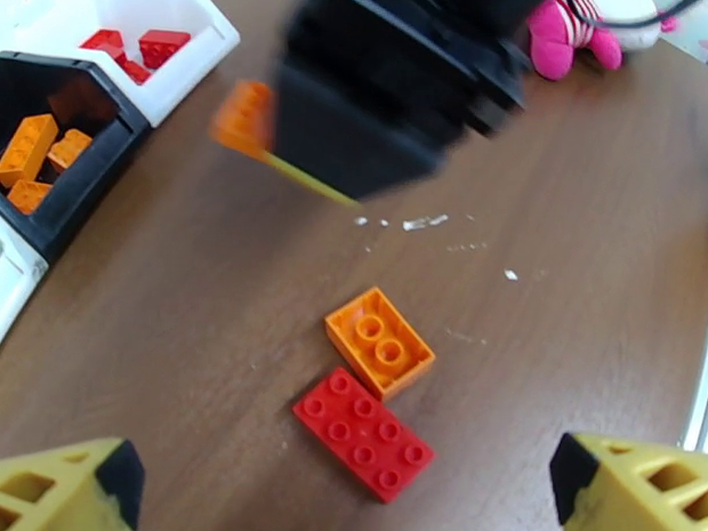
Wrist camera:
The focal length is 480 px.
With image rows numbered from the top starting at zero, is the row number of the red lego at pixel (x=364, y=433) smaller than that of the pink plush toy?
no

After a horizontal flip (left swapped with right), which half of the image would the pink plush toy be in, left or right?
left

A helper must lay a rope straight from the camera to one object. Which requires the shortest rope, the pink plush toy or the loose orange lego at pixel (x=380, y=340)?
the loose orange lego

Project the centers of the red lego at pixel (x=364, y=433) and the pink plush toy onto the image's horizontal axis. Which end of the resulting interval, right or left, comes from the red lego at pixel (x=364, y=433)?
left

